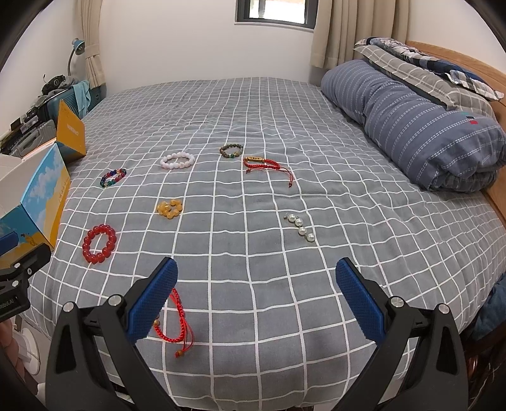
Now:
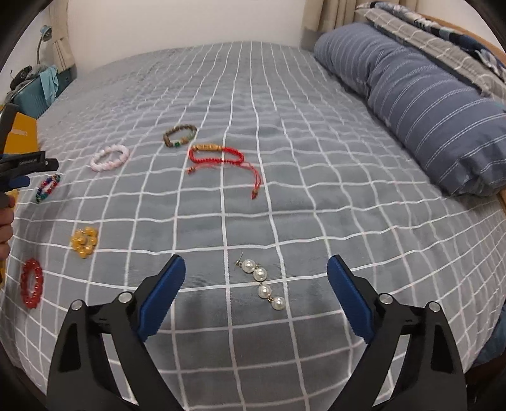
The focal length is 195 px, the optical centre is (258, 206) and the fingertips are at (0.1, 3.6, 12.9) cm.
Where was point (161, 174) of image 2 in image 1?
[226, 172]
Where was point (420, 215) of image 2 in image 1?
[400, 200]
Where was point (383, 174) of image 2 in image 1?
[372, 175]
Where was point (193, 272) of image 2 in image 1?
[258, 222]
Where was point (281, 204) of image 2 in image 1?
[307, 190]
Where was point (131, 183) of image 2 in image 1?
[203, 176]
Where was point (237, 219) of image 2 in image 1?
[281, 197]
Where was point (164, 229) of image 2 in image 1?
[235, 202]
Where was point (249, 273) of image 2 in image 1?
[292, 222]
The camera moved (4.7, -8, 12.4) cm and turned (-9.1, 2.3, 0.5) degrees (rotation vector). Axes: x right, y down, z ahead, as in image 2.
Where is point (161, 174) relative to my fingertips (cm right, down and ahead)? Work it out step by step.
Same point in image 1: (226, 172)
Lens distortion: too large to triangulate
Depth ≈ 22.4 cm
Right of the camera ≈ -12.3 cm
Down from the camera ≈ -4.0 cm
From the fingertips = (right, down, depth) − fingertips = (-12.3, -4.0, 22.4) − (0.1, 3.6, 12.9) = (-12.4, -7.6, 9.5) cm
Between the fingers? no
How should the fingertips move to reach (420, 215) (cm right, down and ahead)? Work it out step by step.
Same point in image 1: (400, 200)
Lens distortion: too large to triangulate
Depth ≈ 20.8 cm
Right of the camera ≈ 23.3 cm
Down from the camera ≈ 1.3 cm
From the fingertips = (right, down, depth) − fingertips = (23.3, 1.3, 20.8) − (0.1, 3.6, 12.9) = (23.2, -2.3, 7.9) cm
Between the fingers? no
